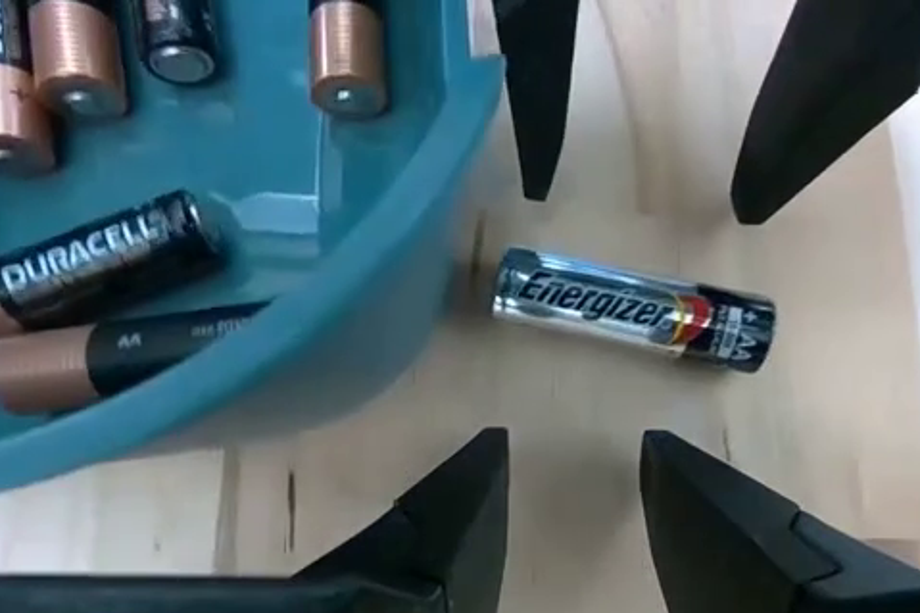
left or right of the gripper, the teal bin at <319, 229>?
left

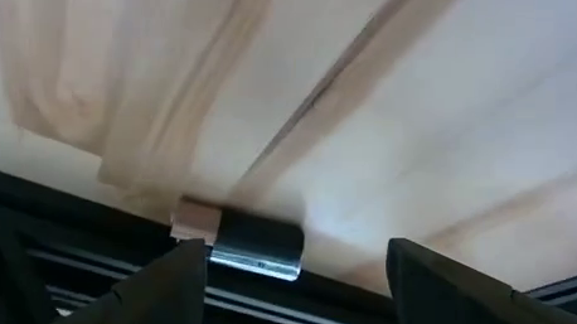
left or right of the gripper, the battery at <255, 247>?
left

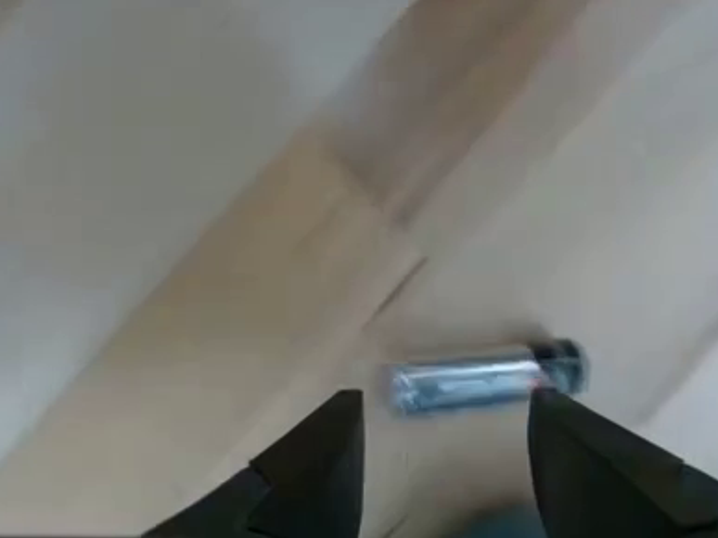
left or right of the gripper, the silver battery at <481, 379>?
right

